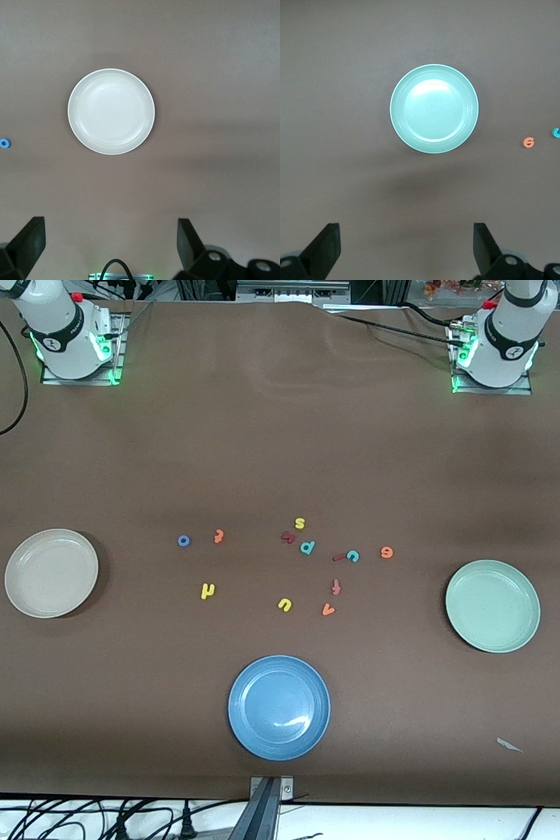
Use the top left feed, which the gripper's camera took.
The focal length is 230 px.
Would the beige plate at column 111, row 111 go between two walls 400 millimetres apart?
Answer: yep
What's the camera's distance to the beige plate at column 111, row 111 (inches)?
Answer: approx. 21.1 inches
